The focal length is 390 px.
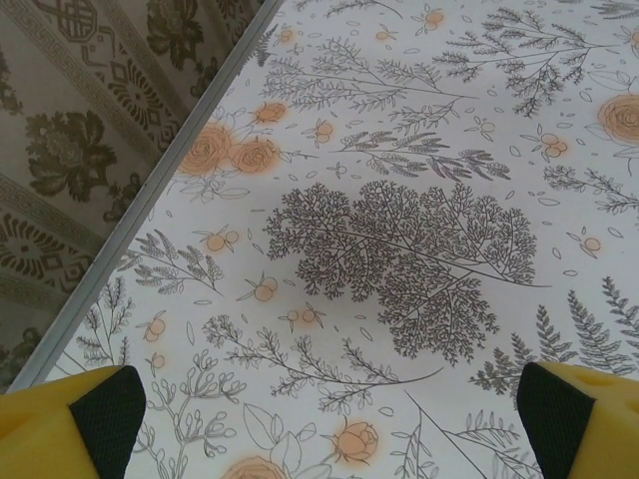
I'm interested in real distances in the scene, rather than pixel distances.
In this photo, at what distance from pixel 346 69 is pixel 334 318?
189 millimetres

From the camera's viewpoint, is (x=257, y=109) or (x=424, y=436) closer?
(x=424, y=436)

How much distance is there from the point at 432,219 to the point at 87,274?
262 mm

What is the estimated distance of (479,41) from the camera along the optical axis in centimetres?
28.3

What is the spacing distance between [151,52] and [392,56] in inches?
7.55

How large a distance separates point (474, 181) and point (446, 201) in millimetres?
22

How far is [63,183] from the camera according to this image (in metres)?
0.273

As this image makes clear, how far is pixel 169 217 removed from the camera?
26.0cm

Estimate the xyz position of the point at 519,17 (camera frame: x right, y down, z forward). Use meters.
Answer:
(0.146, -0.166, 0.286)

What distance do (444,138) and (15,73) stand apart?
0.865 ft

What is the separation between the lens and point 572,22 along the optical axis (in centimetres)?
27.6

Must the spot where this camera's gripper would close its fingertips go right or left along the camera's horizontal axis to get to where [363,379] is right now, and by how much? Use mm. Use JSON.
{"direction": "right", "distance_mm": 19}

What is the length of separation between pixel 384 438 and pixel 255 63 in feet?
0.922

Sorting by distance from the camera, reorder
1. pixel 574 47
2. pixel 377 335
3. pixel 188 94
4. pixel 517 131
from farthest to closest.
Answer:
1. pixel 188 94
2. pixel 574 47
3. pixel 517 131
4. pixel 377 335

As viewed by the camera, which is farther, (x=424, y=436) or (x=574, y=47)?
(x=574, y=47)

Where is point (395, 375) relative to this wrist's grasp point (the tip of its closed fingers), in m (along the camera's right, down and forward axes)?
(0.035, 0.034, 0.103)

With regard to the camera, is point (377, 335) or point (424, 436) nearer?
point (424, 436)

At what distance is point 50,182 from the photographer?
10.42 inches

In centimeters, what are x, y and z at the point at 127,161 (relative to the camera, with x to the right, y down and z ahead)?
(-16.0, -6.5, 31.7)

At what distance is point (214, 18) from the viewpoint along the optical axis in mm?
359

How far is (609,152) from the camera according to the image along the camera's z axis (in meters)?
0.230

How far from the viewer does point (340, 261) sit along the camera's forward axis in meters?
0.228

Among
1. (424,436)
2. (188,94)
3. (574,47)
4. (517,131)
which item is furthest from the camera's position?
(188,94)

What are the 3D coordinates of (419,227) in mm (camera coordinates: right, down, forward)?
(57, -8, 229)

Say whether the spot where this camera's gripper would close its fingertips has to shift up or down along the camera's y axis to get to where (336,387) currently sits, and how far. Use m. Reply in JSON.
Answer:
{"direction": "down", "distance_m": 0.041}

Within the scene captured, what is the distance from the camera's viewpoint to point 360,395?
196mm

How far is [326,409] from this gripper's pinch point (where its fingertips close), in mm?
114
